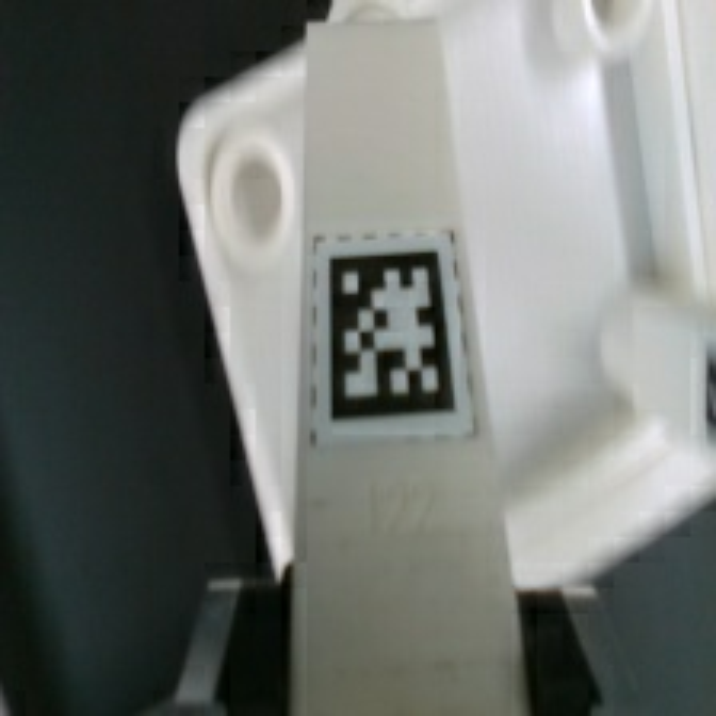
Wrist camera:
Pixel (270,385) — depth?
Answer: 24.3 cm.
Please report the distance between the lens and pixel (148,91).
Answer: 22.3 cm.
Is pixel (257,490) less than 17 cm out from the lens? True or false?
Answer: False.
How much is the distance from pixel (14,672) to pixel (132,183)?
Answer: 14.6 cm.
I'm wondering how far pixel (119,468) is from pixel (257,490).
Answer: 6.4 cm.
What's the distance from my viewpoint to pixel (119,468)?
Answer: 24.0 cm.
